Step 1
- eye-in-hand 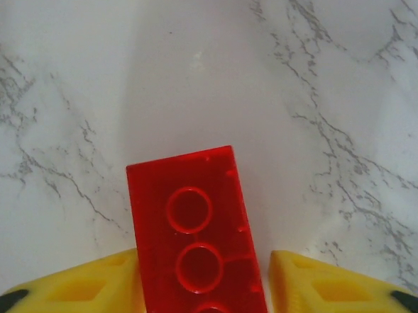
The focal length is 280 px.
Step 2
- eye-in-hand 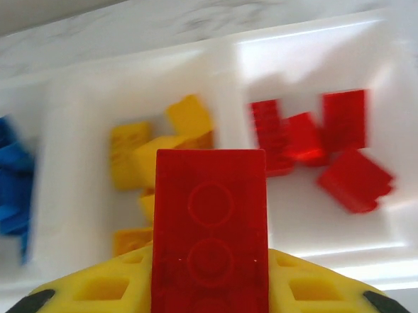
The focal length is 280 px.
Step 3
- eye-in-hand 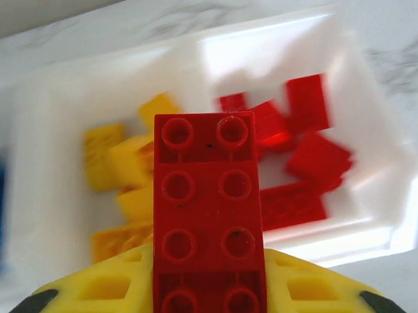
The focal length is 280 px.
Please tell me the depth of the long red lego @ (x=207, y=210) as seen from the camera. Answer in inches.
3 inches
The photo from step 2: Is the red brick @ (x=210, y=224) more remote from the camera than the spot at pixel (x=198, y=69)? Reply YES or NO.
NO
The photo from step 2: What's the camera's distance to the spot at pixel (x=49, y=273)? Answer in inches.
7 inches
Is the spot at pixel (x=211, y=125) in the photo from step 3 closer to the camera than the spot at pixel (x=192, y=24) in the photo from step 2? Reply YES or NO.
YES
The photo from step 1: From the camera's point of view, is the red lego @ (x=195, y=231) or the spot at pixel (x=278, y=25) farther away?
the spot at pixel (x=278, y=25)
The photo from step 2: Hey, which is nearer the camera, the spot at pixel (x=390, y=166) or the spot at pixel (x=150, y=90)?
the spot at pixel (x=390, y=166)
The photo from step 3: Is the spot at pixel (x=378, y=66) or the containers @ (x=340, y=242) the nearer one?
the containers @ (x=340, y=242)
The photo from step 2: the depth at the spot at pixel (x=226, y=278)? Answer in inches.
3 inches
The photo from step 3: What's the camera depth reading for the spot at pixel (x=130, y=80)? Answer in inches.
9 inches
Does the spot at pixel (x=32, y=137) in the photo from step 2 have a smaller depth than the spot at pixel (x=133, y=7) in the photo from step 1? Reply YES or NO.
NO
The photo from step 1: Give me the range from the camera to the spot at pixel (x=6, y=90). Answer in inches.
4 inches
